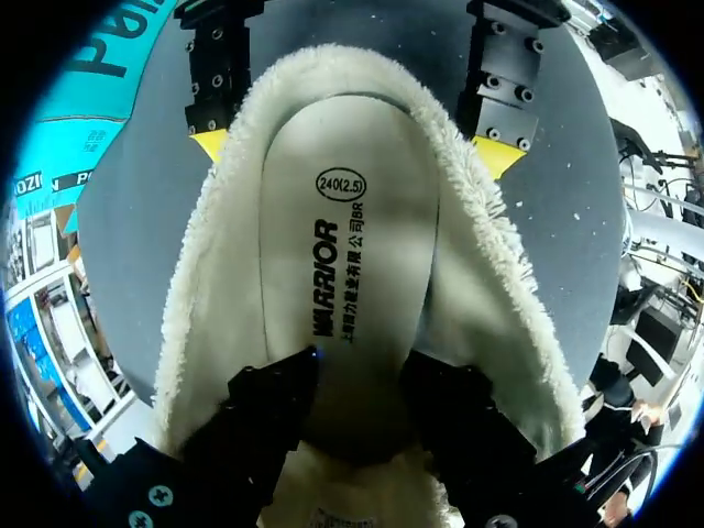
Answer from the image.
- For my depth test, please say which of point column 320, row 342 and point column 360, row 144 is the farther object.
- point column 320, row 342
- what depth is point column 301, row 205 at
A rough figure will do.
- 78 mm
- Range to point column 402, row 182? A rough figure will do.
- 73 mm
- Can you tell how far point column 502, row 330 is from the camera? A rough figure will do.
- 58 mm
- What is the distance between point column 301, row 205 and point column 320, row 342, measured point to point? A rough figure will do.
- 55 mm
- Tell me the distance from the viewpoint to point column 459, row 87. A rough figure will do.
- 76 mm
